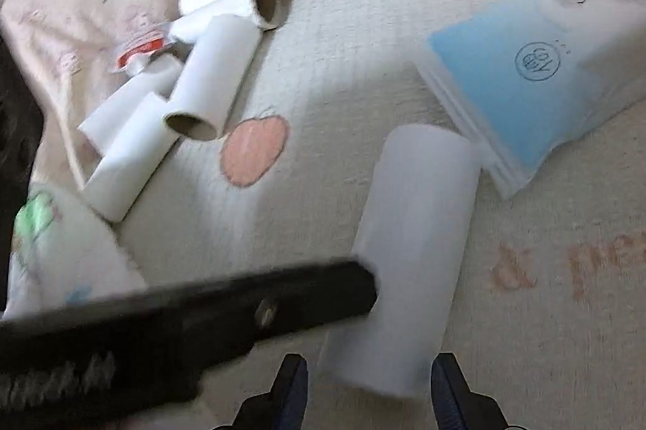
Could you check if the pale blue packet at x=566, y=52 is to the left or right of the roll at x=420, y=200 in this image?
right
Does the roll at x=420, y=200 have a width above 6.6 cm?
No
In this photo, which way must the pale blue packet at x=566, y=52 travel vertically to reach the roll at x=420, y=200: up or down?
down
